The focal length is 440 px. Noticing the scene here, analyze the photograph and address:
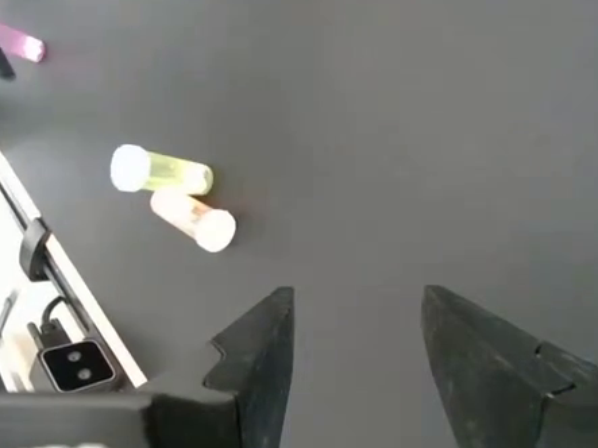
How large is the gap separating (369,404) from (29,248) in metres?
0.359

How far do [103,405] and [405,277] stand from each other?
0.665 feet

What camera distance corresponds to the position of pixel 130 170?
0.255m

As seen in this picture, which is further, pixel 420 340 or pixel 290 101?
pixel 290 101

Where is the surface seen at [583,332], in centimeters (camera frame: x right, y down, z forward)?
(12.1, 4.6, 17.9)

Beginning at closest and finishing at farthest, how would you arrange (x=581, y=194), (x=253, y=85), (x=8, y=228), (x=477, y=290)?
(x=581, y=194) < (x=477, y=290) < (x=253, y=85) < (x=8, y=228)

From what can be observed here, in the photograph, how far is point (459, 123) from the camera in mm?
213

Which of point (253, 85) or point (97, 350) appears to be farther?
point (97, 350)

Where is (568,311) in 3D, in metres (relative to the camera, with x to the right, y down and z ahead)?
(0.116, 0.038, 0.183)

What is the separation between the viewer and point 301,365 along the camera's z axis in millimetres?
256

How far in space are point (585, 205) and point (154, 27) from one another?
0.323 metres

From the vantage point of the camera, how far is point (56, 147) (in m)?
0.420

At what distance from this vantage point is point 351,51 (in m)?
0.249

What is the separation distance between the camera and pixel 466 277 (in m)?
0.207

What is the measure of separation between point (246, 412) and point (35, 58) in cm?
49.4

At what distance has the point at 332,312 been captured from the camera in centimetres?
24.7

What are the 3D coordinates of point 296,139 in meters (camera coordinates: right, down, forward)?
(-0.001, -0.051, 0.267)

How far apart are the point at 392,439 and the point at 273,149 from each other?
0.179 meters

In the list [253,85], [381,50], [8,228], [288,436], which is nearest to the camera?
[381,50]

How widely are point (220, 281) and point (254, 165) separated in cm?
8.1

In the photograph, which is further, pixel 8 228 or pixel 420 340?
pixel 8 228

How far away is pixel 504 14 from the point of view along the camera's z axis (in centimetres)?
20.4

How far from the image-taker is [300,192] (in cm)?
26.3
